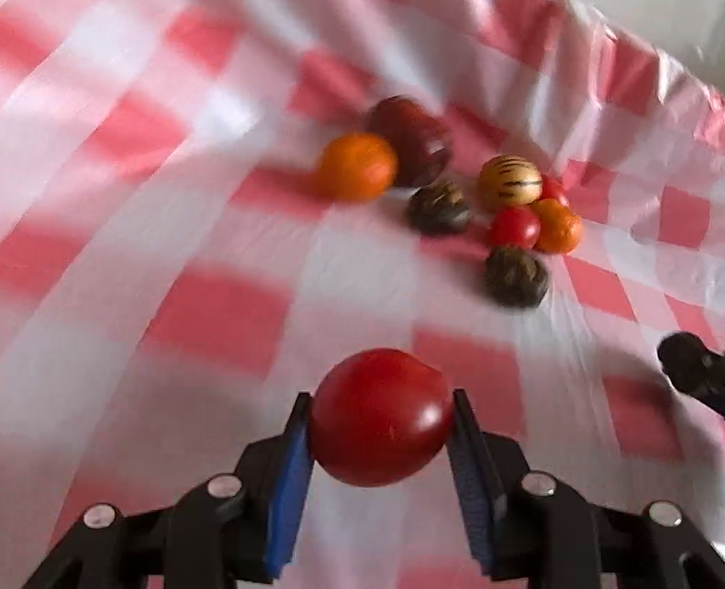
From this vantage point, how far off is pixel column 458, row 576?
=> Roughly 12.0 cm
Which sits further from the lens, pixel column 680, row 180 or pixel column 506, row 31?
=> Pixel column 680, row 180
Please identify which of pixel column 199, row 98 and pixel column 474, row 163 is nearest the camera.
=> Pixel column 199, row 98
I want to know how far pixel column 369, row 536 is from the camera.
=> Roughly 12.6 cm
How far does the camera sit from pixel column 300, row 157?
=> Roughly 29.0 cm
